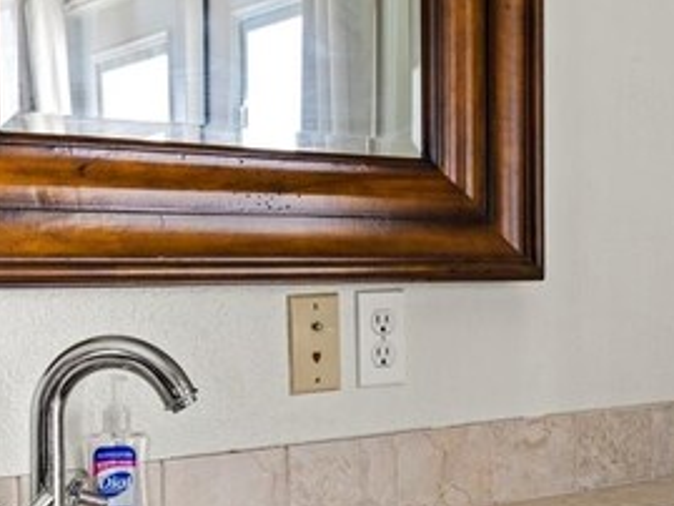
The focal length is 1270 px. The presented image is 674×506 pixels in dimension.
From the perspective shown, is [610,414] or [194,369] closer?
[194,369]

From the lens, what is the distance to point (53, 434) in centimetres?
116

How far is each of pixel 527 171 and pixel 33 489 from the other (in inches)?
28.8

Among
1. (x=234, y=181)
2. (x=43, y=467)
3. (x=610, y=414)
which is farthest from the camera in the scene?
(x=610, y=414)

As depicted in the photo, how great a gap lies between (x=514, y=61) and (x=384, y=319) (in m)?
0.37

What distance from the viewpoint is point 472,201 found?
5.06 feet

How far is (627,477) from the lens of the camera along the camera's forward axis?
1.72m

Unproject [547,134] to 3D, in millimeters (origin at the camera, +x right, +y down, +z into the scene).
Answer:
(277, -157, 1665)

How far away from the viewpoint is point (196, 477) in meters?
1.37

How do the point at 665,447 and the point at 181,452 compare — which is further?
the point at 665,447

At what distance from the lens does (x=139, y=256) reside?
4.31 feet

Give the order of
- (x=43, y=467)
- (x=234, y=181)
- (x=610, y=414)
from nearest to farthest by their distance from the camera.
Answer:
(x=43, y=467) < (x=234, y=181) < (x=610, y=414)

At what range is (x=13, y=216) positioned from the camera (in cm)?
124

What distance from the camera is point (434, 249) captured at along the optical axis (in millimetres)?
1509

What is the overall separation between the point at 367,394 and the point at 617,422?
41 centimetres

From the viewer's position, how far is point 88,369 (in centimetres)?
117

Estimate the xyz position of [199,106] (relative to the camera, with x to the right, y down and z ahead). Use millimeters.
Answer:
(-146, -156, 1376)

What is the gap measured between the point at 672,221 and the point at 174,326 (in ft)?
2.60

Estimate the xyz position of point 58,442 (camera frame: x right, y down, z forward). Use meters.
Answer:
(-0.25, 0.17, 1.17)

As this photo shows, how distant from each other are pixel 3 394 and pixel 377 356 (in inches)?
17.2

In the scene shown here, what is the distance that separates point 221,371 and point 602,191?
0.62 meters

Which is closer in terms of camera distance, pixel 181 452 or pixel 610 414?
pixel 181 452

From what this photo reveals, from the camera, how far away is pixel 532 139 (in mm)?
1589
